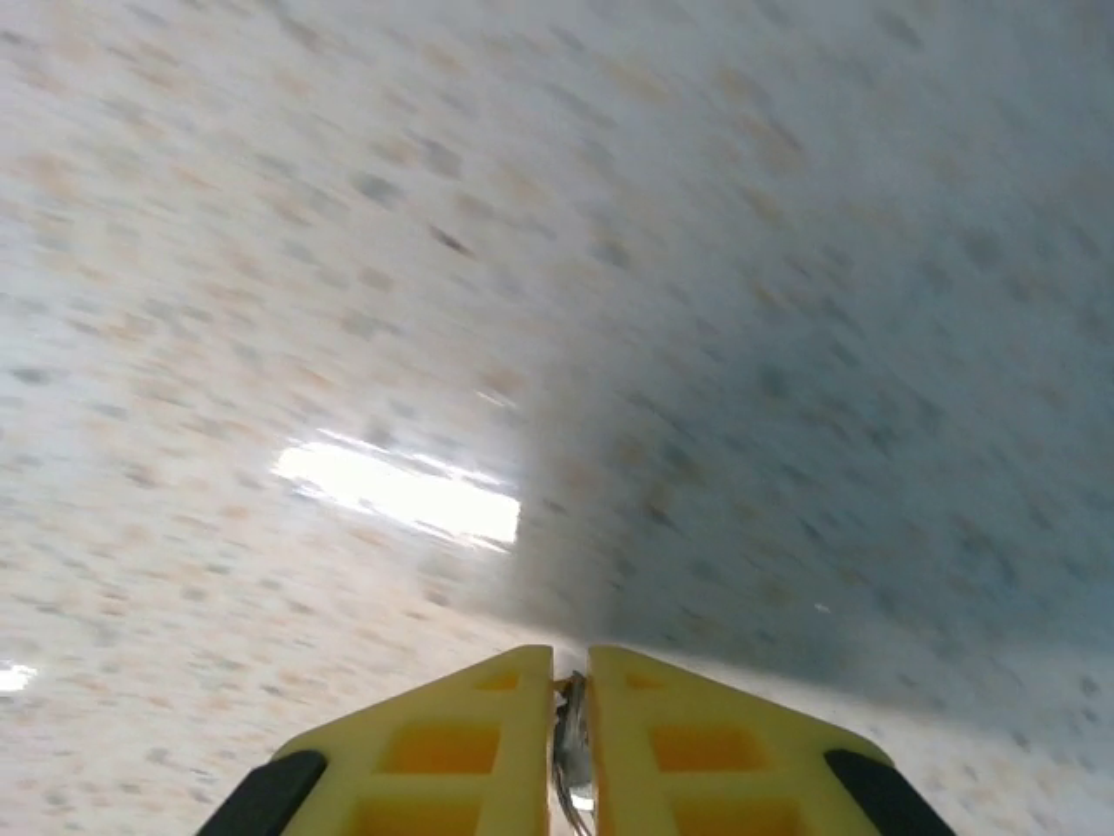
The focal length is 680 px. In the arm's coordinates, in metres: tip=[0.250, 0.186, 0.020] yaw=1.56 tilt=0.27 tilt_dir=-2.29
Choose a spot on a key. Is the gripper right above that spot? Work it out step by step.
Key: pixel (570, 767)
Going straight down, the gripper lands at: (584, 633)
Error right in the image ≈ -0.002 m
Error up in the image ≈ -0.022 m
Image right, in the arm's axes = (cos(yaw), sin(yaw)) = (cos(1.56), sin(1.56)) = (0.011, 1.000)
Image up, in the arm's axes = (-sin(yaw), cos(yaw)) = (-1.000, 0.011)
Move = error right × image right + error up × image up = -0.002 × (0.011, 1.000) + (-0.022) × (-1.000, 0.011) = (0.022, -0.002) m
Target = tip + move = (0.250, 0.186) + (0.022, -0.002) = (0.272, 0.184) m
Length of the move = √(0.022² + (-0.002)²) = 0.022 m
Lined up (within 0.02 m)? 0.022 ≥ 0.02, so no
